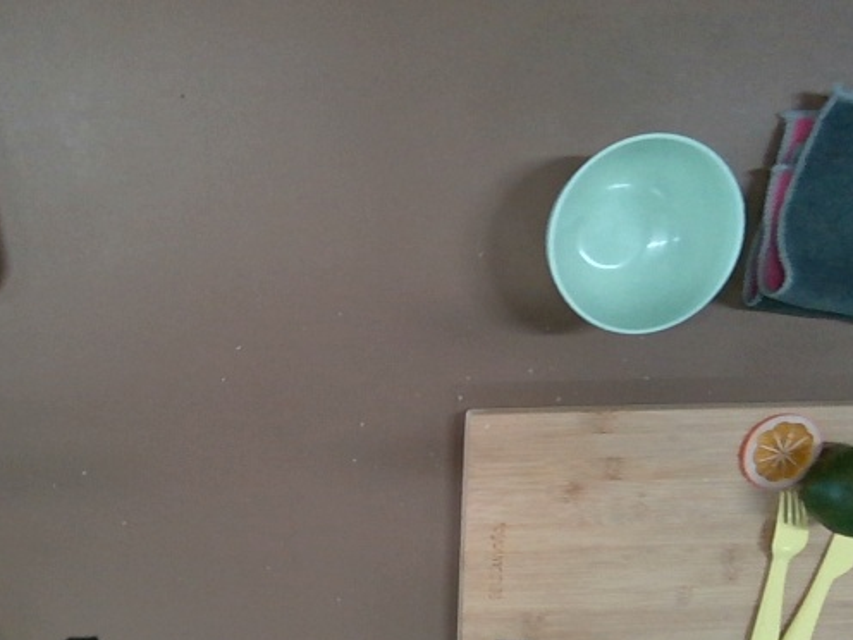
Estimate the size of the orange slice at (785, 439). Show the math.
Actual size ≈ 5.8 cm
Edge pixels: (756, 484), (801, 416)
Size in pixels = √((801 - 756)² + (484 - 416)²) = 82 px
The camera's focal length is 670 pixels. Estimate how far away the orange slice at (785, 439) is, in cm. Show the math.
Depth = focal length · actual size / size in pixels = 670 · 5.8 / 82 = 47.4 cm
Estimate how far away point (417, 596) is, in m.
0.546
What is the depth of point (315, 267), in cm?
46.8
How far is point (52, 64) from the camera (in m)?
0.430
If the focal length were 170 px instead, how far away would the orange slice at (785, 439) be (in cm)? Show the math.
Depth = focal length · actual size / size in pixels = 170 · 5.8 / 82 = 12.0 cm
